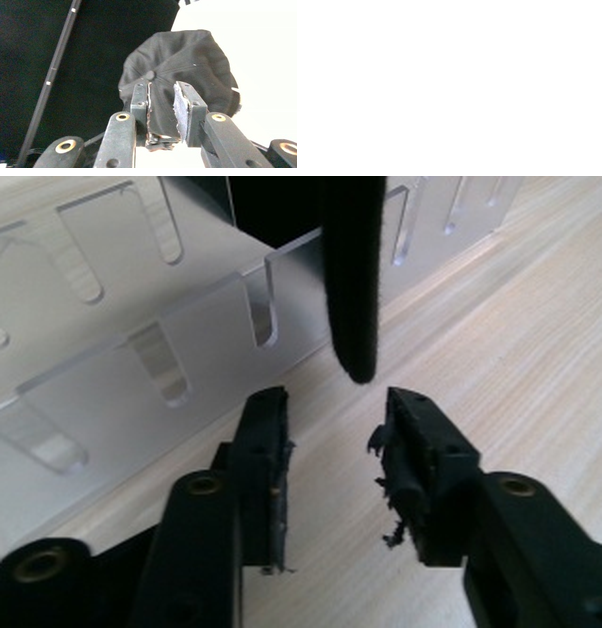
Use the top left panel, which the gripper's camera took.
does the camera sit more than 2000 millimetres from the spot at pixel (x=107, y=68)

No

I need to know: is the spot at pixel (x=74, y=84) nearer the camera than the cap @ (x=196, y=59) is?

No

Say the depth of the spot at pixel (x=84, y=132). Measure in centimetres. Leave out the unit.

130.2

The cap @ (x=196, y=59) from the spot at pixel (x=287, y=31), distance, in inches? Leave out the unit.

9.1

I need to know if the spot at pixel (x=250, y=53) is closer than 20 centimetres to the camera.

No

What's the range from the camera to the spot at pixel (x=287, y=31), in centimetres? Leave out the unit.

31.8

